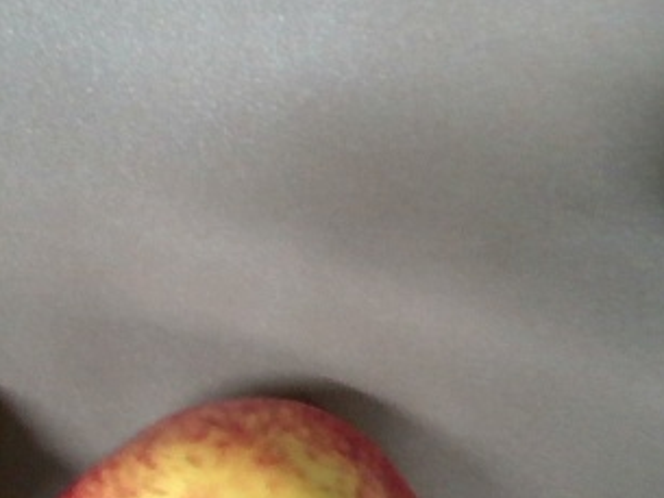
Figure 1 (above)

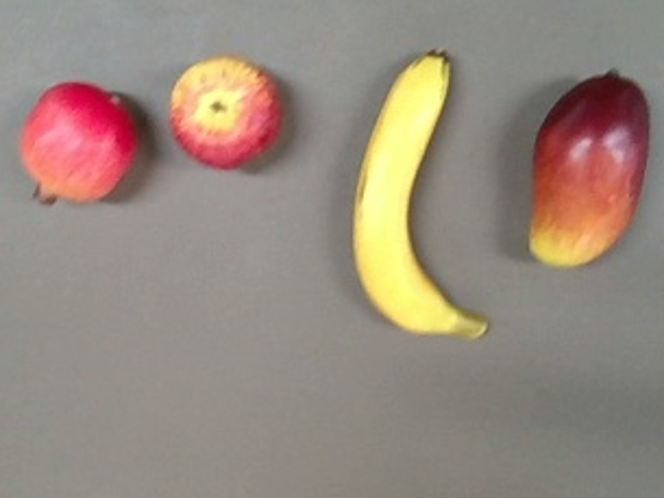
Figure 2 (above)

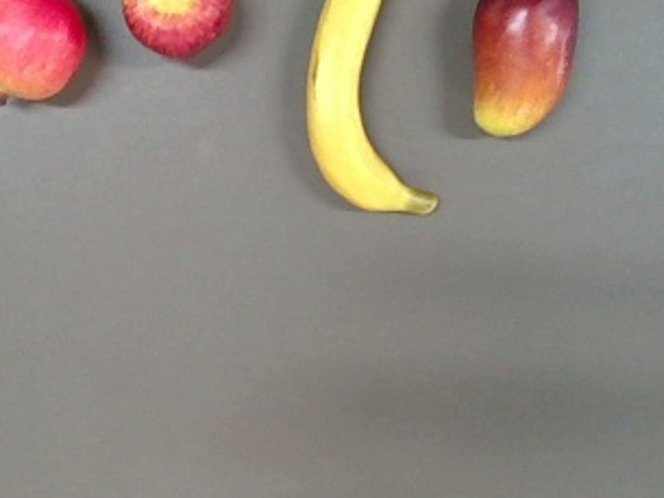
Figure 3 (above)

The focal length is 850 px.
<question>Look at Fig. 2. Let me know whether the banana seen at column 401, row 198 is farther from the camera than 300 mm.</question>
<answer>yes</answer>
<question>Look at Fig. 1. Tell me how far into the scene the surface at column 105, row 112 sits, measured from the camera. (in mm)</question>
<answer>175</answer>
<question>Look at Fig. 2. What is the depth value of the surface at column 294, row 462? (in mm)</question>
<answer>619</answer>
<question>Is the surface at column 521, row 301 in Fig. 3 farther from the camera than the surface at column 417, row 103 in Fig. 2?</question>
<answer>yes</answer>
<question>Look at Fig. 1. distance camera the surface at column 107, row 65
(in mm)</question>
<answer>173</answer>
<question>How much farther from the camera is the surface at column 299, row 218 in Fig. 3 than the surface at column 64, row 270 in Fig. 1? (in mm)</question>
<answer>443</answer>
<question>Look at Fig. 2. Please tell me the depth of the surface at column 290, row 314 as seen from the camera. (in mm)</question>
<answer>608</answer>
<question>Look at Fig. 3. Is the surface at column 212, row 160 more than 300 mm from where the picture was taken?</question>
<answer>yes</answer>
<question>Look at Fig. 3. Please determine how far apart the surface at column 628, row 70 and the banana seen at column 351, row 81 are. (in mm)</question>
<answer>202</answer>
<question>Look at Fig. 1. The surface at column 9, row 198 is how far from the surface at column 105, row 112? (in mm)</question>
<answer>29</answer>
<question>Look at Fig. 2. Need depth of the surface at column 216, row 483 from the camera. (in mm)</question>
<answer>625</answer>
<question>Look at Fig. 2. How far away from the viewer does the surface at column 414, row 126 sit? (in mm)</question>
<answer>553</answer>
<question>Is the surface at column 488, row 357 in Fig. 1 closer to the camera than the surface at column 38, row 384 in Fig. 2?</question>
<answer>yes</answer>
